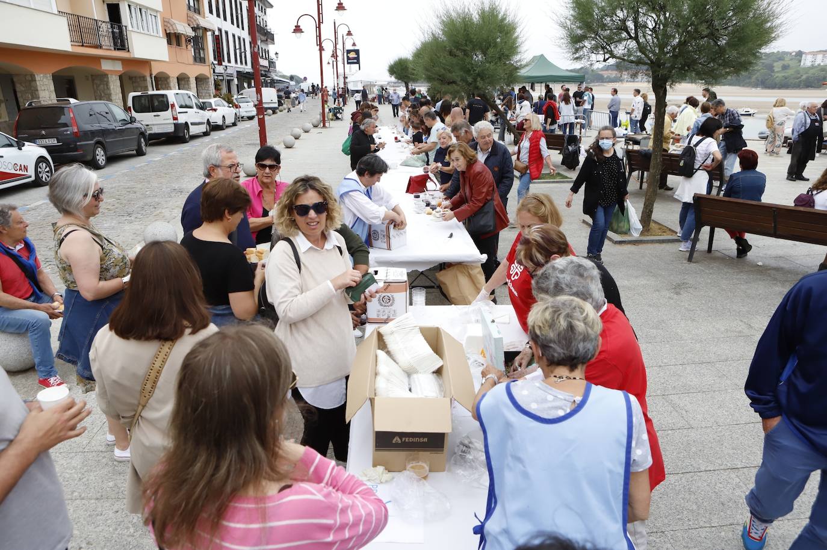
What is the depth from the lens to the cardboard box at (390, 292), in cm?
360.4
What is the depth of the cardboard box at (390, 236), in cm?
505.9
